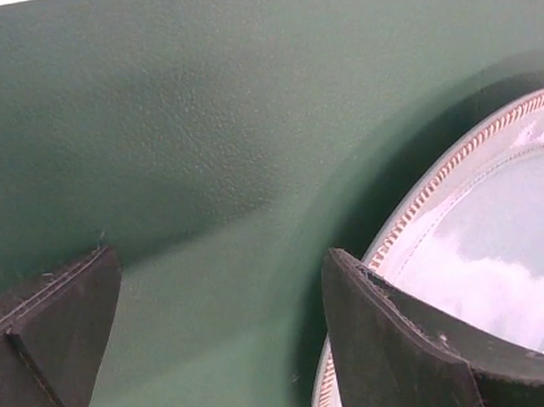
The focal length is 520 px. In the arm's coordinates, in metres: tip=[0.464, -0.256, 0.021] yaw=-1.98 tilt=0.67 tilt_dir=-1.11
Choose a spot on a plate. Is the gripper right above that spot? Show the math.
Plate: pixel (514, 237)
Spot straight below the gripper: (191, 240)
Gap right in the picture ≈ 0.157 m
Gap up in the picture ≈ -0.032 m
Picture right, in the arm's axes = (cos(yaw), sin(yaw)) = (cos(-1.98), sin(-1.98)) = (-0.398, -0.917)
Picture up, in the arm's axes = (-sin(yaw), cos(yaw)) = (0.917, -0.398)
Move = gap right × picture right + gap up × picture up = 0.157 × (-0.398, -0.917) + (-0.032) × (0.917, -0.398) = (-0.092, -0.131) m
Goal = tip + move = (0.464, -0.256) + (-0.092, -0.131) = (0.372, -0.387) m
Length of the move = √((-0.092)² + (-0.131)²) = 0.160 m
Lined up (within 0.02 m)? 0.160 ≥ 0.02, so no
